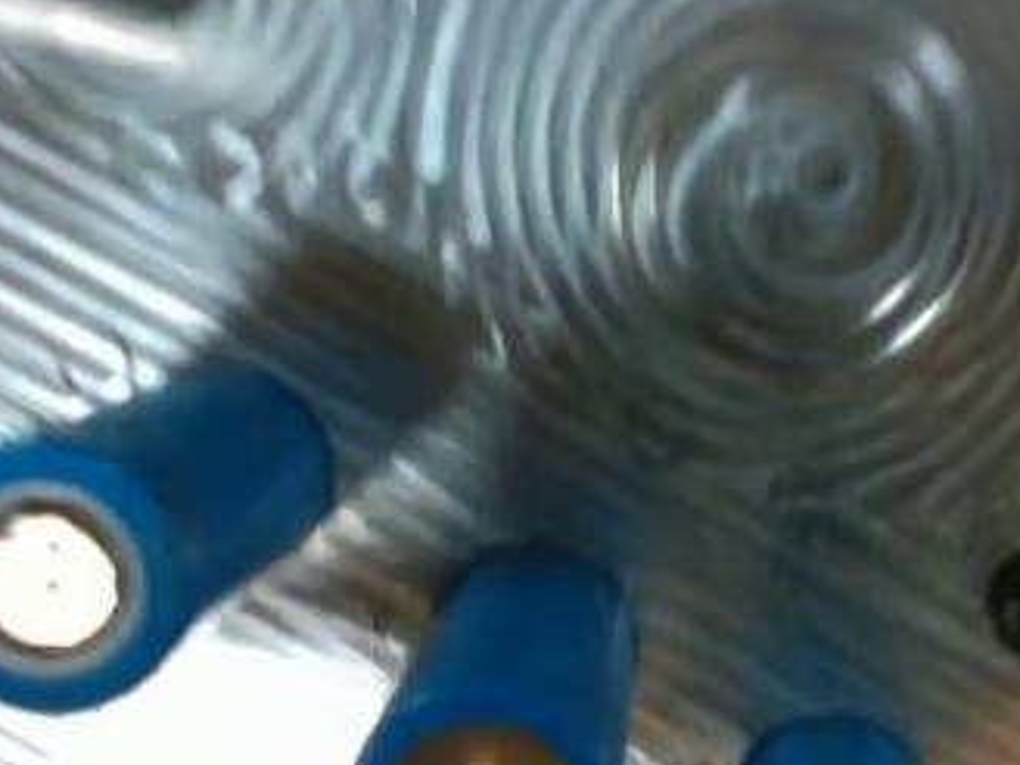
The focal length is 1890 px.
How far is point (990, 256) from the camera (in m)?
0.159
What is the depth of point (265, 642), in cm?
16.4
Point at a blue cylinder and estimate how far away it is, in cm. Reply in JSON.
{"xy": [79, 545], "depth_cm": 12.1}
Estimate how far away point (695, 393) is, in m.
0.163
